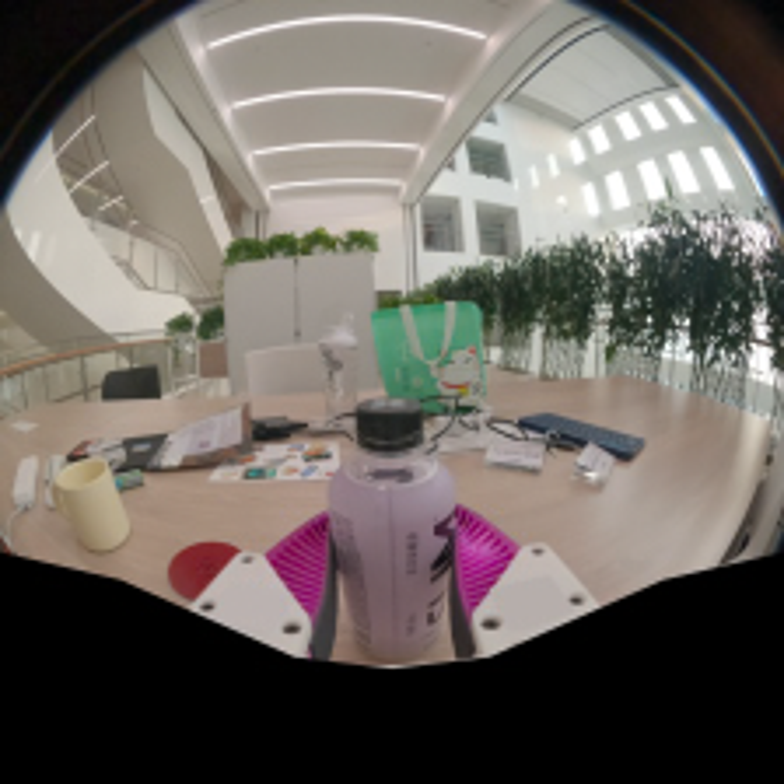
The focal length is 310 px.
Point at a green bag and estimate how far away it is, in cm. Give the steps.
Location: (435, 341)
Opposite edges: (378, 362), (483, 353)
Span in the image = sqrt((483 - 378)**2 + (362 - 353)**2) = 105 px
True span ~ 24.6 cm
Depth = focal length * true span / span in the image = 310 * 24.6 / 105 = 72.6 cm
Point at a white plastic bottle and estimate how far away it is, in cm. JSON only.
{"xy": [393, 533], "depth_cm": 9.9}
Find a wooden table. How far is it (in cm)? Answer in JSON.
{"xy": [614, 509], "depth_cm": 27.5}
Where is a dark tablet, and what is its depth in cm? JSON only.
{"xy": [579, 439], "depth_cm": 48.8}
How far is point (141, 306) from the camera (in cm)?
340.0
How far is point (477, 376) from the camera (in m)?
0.699
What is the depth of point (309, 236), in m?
2.876
